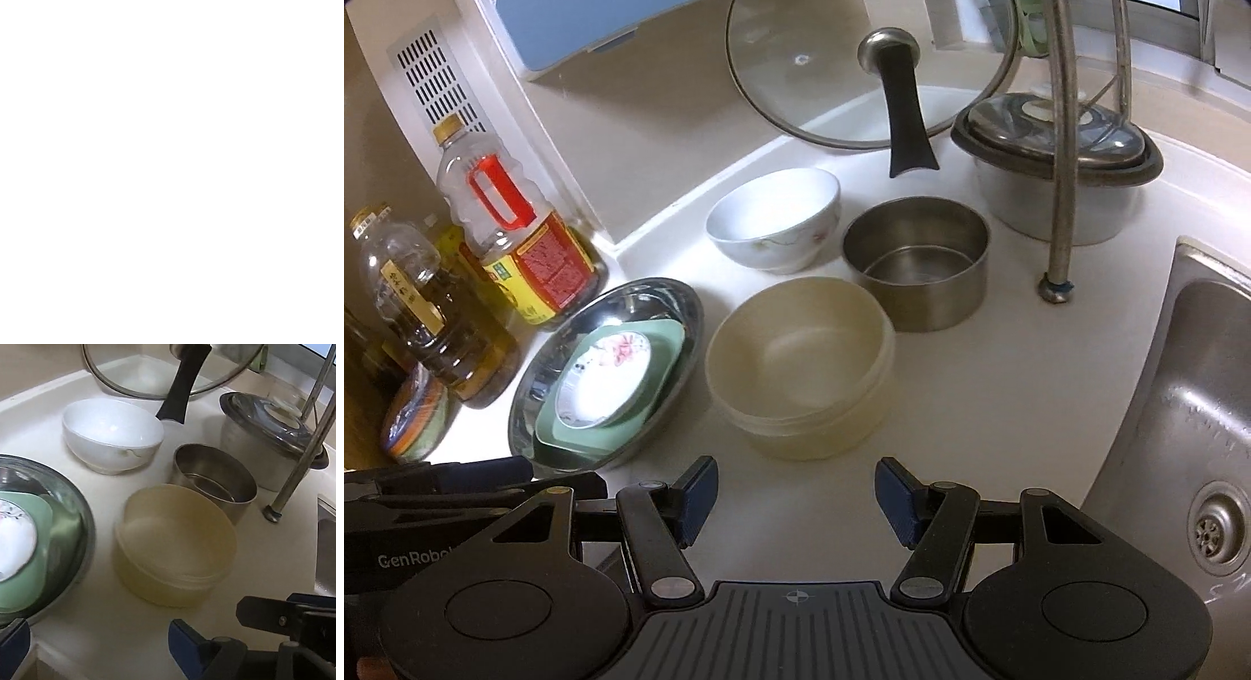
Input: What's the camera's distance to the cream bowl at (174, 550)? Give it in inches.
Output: 13.4
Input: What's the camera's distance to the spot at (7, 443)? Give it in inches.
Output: 15.1
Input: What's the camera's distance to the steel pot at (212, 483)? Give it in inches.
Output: 17.7
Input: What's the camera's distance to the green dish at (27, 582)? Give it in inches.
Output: 9.4
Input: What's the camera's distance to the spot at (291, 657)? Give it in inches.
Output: 3.3
